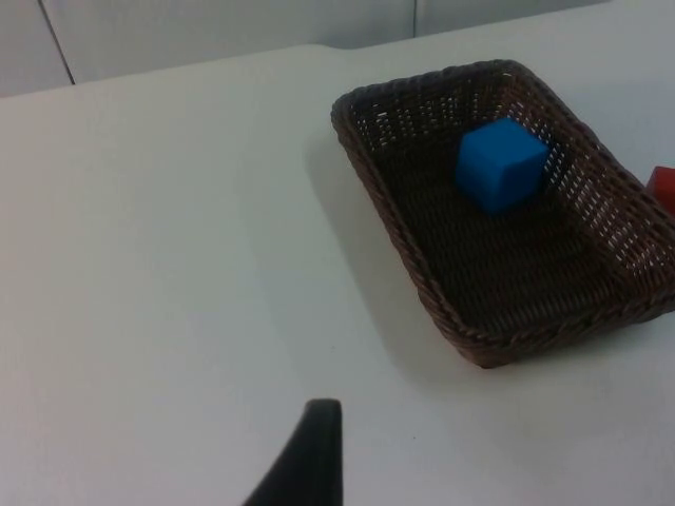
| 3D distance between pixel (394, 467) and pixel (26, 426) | 0.26 metres |
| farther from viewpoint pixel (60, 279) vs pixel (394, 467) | pixel (60, 279) |
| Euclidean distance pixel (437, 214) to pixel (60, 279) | 0.32 metres |
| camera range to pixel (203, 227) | 0.57 metres |
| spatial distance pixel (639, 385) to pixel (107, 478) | 0.36 metres |
